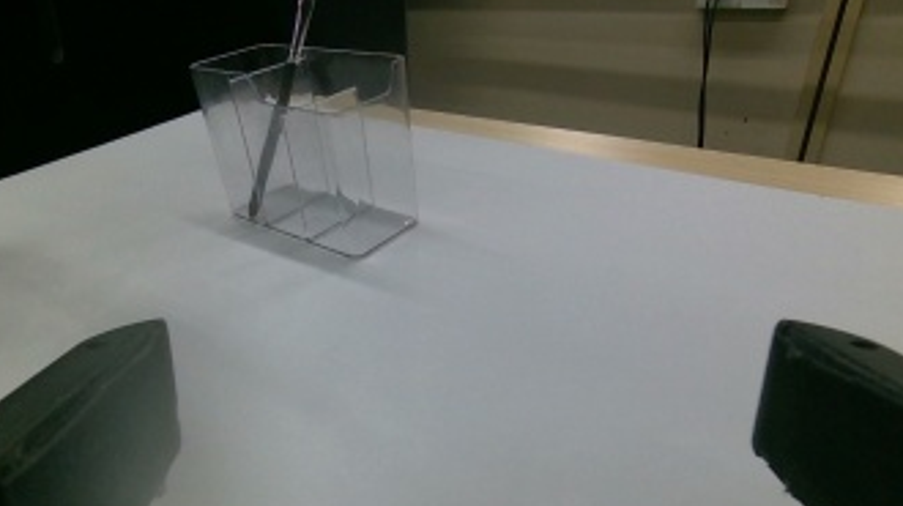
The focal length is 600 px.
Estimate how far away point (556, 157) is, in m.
0.441
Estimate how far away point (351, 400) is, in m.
0.246
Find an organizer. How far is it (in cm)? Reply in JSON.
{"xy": [340, 149], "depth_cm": 30.7}
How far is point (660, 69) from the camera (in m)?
1.365
